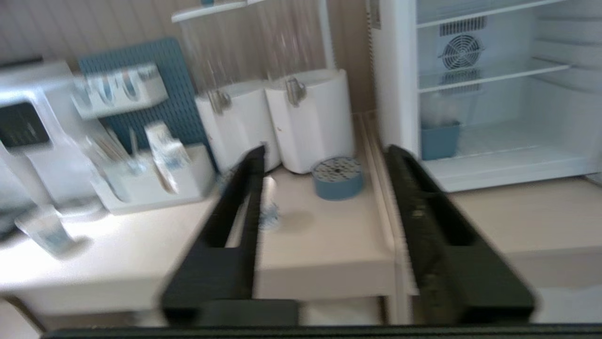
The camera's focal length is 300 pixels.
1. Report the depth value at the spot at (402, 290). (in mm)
557 mm
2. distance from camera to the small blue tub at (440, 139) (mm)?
617 mm
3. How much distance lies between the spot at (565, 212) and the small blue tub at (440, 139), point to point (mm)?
240 mm
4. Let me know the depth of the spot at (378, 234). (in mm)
561 mm
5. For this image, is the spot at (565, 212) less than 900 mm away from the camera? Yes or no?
yes
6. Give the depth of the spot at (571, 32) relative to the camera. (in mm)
556 mm
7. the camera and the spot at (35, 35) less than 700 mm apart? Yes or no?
no
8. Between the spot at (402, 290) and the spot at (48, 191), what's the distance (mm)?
1017 mm
